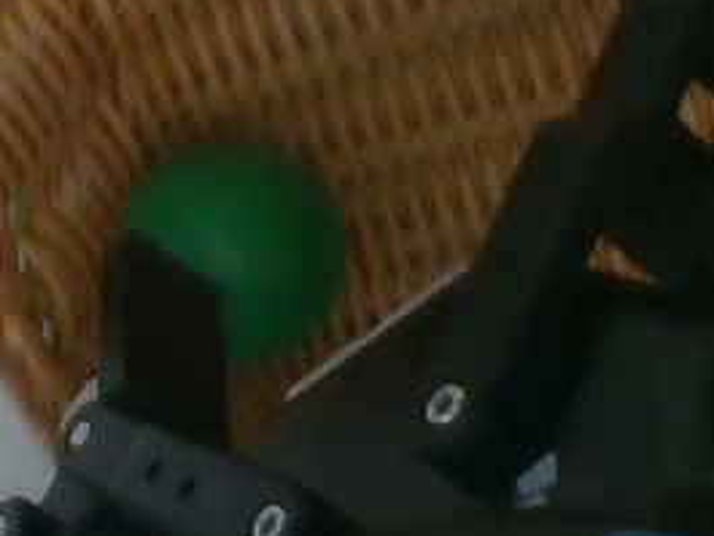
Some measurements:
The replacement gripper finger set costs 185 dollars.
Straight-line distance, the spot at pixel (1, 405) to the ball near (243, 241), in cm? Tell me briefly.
roughly 12.4 centimetres
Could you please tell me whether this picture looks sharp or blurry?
The picture is rather blurry and soft, especially in the woven background.
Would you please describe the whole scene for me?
A round green object rests on a brown woven wicker surface. Black gripper parts with silver screws reach in from the bottom and right, and one finger partly covers the green object.
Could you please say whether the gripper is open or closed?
It appears open.
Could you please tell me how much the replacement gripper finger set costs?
The replacement gripper finger set costs 185 dollars.
